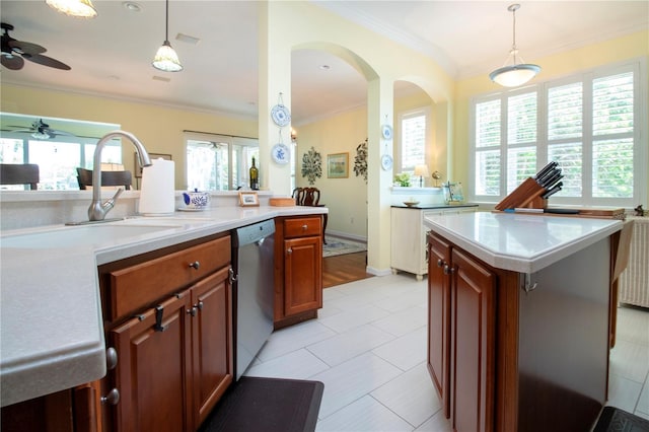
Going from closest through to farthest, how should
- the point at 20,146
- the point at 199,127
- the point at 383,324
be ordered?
the point at 383,324 → the point at 20,146 → the point at 199,127

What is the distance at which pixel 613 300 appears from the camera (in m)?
1.70

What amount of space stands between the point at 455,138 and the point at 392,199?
177 centimetres

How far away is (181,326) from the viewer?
1.08 m

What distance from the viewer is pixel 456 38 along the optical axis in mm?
3783

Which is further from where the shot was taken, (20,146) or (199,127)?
(199,127)

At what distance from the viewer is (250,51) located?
162 inches

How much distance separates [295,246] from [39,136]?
5685 mm

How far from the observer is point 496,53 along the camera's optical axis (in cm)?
413

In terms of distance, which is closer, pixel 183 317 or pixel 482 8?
pixel 183 317

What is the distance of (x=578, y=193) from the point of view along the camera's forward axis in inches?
145

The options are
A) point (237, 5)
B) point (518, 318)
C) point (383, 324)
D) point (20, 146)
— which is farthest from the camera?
point (20, 146)

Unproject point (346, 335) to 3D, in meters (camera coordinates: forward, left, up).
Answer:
(2.22, -0.15, -0.84)

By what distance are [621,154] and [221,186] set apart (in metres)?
6.83

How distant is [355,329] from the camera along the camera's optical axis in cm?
232

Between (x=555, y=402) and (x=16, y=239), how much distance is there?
175 cm

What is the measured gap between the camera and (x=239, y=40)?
3785 mm

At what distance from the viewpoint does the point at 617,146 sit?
135 inches

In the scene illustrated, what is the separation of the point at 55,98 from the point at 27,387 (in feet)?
23.2

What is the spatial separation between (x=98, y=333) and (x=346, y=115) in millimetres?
6613

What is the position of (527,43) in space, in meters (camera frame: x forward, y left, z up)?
(3.86, -2.50, 2.12)

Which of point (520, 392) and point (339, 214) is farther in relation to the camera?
point (339, 214)

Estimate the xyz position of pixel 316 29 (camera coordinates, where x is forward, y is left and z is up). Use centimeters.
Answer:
(297, 7, 176)
